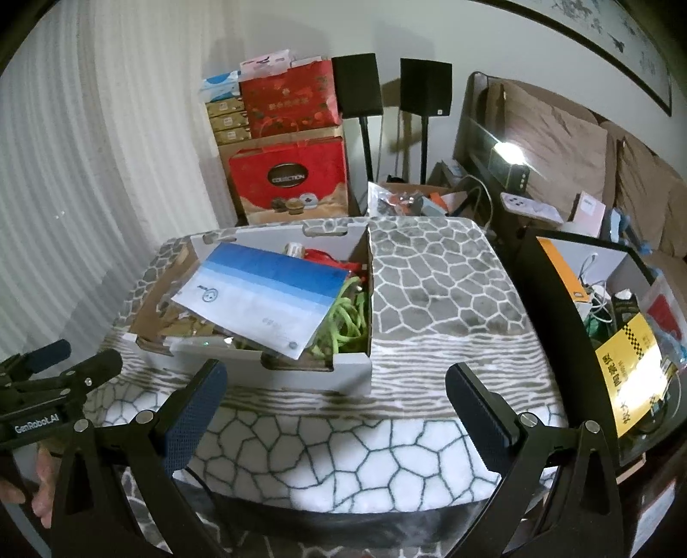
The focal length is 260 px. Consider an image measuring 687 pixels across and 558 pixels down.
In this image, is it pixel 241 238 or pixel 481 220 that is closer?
pixel 241 238

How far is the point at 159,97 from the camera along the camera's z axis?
0.383 m

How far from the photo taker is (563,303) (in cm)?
21.4

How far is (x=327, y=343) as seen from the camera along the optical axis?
0.218 meters

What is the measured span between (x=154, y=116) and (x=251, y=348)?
567mm

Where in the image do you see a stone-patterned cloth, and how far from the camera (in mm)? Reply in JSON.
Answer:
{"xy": [430, 279], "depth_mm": 316}

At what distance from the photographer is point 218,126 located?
2.194 feet

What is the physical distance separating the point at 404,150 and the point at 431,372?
1.085m

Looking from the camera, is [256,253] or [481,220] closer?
[256,253]

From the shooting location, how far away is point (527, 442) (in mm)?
50

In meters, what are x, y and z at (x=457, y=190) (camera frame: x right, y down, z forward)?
(0.407, -0.320, 0.792)

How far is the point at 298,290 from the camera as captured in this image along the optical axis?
23.5 cm

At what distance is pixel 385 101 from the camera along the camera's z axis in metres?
0.894

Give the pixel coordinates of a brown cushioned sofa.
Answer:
[571, 141]

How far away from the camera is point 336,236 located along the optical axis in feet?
1.016

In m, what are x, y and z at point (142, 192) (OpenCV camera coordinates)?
(-0.396, -0.187, 0.406)

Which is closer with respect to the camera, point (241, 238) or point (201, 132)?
point (241, 238)

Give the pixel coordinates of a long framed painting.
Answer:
(618, 39)

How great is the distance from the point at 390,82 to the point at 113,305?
120.7cm

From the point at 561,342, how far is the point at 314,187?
69.2 centimetres
